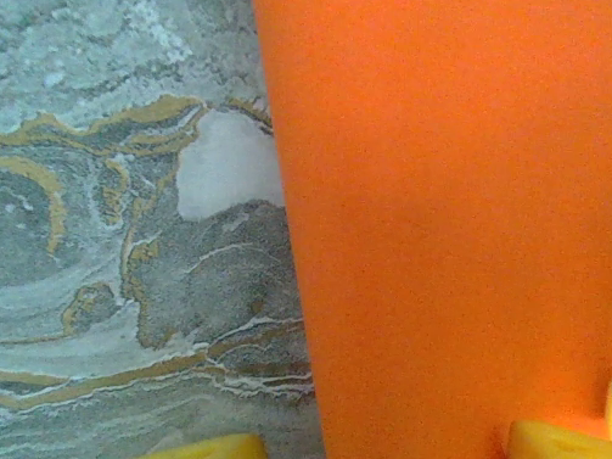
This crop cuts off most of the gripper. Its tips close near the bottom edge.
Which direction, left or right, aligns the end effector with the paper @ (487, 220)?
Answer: Right, I think.
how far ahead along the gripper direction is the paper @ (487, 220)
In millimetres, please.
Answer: Roughly 16 millimetres ahead of the tips.
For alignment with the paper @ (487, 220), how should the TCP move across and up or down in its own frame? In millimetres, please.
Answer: The gripper should go 20 millimetres to the right and 42 millimetres up.
